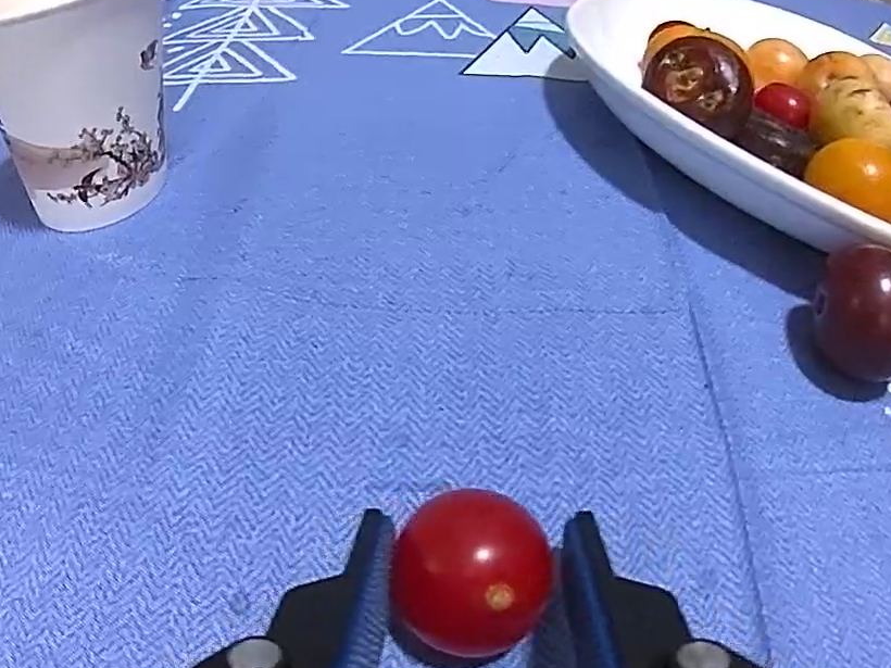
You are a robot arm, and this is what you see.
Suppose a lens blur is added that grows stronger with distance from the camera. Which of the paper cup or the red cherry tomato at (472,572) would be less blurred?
the red cherry tomato
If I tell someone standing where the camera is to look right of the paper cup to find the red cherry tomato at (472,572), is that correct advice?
yes
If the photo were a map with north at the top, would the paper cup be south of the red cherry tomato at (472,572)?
no
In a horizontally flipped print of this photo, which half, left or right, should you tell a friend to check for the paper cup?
right
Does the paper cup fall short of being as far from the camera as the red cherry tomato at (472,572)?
no
